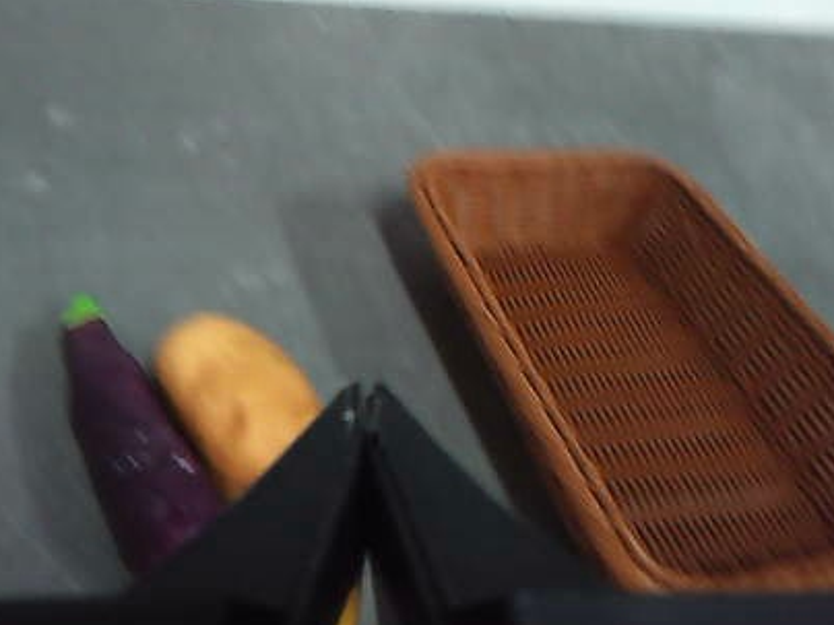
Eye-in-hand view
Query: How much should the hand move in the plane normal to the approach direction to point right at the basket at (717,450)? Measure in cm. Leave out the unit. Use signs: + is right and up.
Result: [18.3, -20.9]
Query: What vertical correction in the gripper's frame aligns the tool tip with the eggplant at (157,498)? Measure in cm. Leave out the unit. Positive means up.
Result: -15.2
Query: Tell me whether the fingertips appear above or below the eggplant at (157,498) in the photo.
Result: above
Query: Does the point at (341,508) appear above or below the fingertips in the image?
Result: below
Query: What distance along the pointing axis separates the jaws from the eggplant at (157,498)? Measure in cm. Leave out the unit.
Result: 18.6
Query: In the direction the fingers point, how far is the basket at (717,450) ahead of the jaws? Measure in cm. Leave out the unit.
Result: 30.3
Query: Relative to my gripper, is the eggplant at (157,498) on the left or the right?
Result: left
